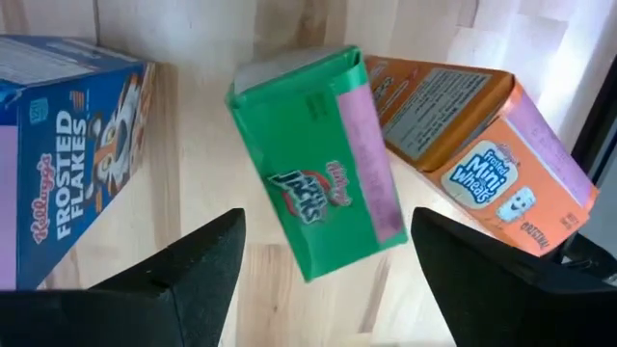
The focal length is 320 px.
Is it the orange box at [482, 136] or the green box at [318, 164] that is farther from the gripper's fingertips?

orange box

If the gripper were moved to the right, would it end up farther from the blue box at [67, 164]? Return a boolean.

True

